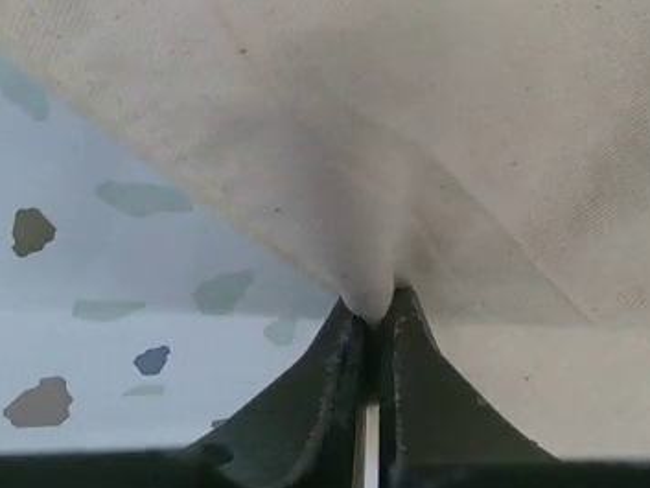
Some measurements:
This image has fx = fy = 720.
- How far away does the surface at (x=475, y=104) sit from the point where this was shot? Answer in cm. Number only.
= 11.2
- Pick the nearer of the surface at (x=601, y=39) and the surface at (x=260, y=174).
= surface at (x=601, y=39)
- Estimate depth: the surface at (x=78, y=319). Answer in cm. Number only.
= 15.0
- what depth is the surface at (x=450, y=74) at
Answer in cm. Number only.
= 10.9
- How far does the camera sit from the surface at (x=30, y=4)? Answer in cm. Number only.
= 10.4
